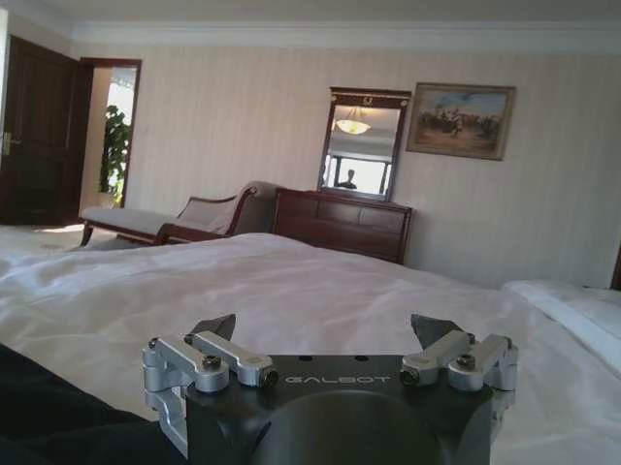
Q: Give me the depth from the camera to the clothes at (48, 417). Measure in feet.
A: 1.0
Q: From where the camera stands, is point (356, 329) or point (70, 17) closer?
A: point (356, 329)
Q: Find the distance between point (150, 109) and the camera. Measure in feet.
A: 14.2
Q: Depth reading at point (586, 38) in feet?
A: 9.6
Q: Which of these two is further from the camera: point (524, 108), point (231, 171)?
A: point (231, 171)
